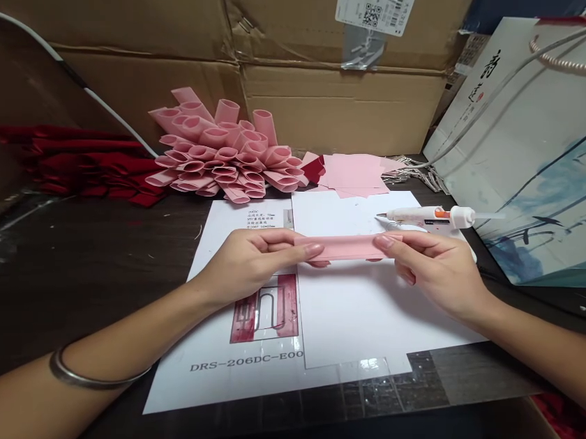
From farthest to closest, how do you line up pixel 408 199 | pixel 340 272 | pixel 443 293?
pixel 408 199
pixel 340 272
pixel 443 293

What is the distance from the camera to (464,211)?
0.203m

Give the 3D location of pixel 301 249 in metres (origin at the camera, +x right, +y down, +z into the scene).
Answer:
(0.008, 0.036, 0.199)

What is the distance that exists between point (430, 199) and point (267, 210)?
27.4 centimetres

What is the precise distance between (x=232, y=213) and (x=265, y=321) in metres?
0.199

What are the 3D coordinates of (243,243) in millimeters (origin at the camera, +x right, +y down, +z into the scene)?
(-41, 28, 202)

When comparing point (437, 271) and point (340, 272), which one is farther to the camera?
point (340, 272)

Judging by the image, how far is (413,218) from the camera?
25.3 cm

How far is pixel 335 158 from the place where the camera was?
1.355 feet

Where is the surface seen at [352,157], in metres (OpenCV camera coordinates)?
(0.111, -0.154, 0.411)

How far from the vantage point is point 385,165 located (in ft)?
1.303

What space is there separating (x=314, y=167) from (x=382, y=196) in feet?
0.460

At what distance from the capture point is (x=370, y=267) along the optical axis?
25.4 cm

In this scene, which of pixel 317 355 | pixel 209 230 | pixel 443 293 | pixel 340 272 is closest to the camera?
pixel 443 293

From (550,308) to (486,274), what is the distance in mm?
77

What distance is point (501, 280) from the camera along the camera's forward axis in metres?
0.226

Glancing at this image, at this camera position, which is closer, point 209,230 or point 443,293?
point 443,293

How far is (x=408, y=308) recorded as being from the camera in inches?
8.37

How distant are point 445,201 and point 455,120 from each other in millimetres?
196

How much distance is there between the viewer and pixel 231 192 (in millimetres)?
334

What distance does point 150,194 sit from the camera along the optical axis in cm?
36.0

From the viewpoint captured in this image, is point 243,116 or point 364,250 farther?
point 243,116

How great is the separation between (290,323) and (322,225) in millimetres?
162
